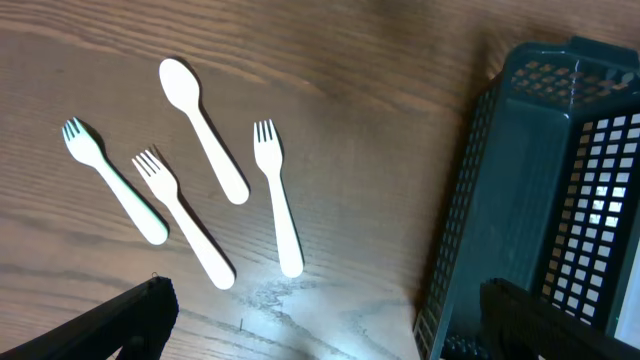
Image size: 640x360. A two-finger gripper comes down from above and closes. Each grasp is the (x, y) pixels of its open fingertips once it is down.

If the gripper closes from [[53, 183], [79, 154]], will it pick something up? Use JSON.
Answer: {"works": false, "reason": "finger_hits_object"}

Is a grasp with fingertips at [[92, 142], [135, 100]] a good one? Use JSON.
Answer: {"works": false, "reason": "finger_hits_object"}

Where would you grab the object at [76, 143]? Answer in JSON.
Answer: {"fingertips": [[69, 161], [104, 131]]}

